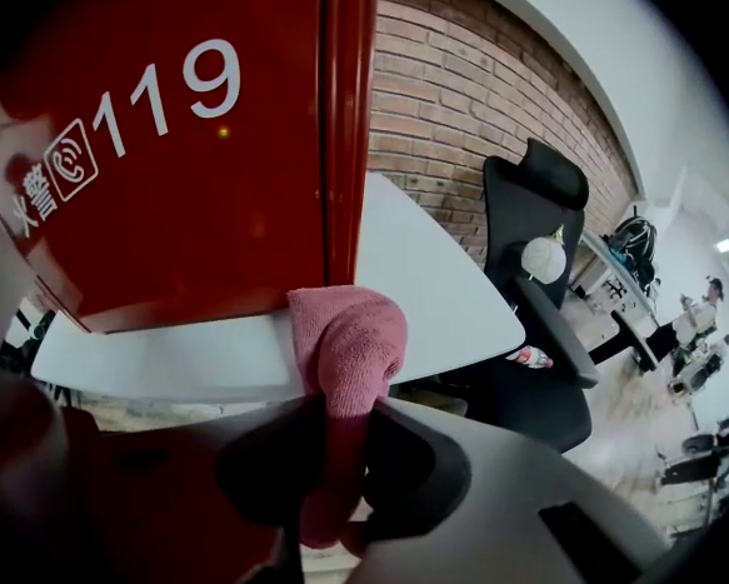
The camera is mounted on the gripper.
Depth to the surface at [405, 249], please. I need it in inches. Format: JSON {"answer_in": 10.2}
Depth estimate for the surface at [236, 379], please. I need it in inches. Format: JSON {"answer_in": 4.9}
Measure how far the surface at [405, 249] and the surface at [499, 191] are from each other. I need it in inches. Format: JSON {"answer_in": 20.4}
Work out which of the surface at [504, 259] and the surface at [443, 310] is closer to the camera. Format: JSON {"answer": "surface at [443, 310]"}
